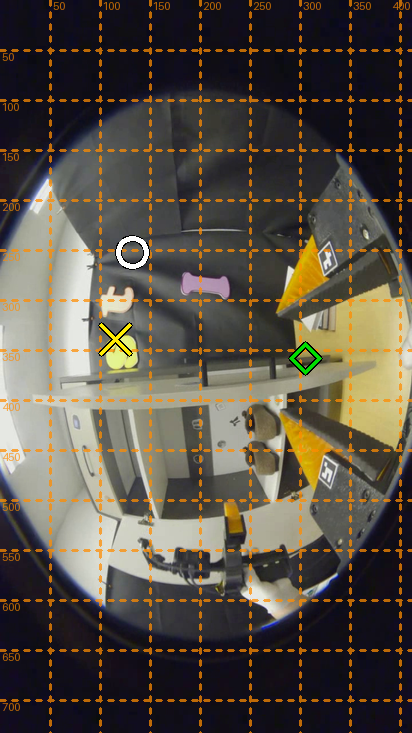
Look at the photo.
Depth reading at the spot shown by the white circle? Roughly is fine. Roughly 0.88 meters.
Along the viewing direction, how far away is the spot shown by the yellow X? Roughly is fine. About 0.95 meters.
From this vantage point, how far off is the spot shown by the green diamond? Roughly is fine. The spot shown by the green diamond sits about 0.46 meters away.
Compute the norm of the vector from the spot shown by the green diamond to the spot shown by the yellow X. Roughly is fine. They're about 1.08 meters apart.
